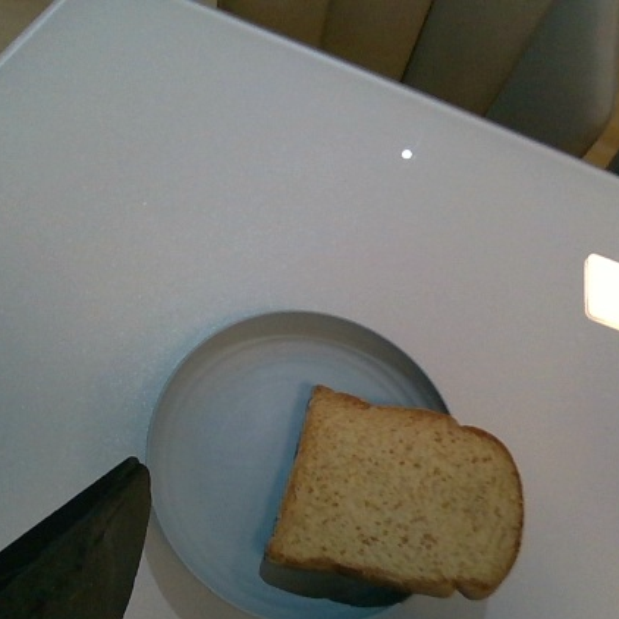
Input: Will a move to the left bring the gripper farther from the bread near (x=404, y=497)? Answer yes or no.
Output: Yes.
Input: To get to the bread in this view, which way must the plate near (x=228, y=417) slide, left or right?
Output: Right.
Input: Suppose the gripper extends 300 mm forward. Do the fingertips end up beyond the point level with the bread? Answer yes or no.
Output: Yes.
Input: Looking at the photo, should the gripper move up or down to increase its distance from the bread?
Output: Up.
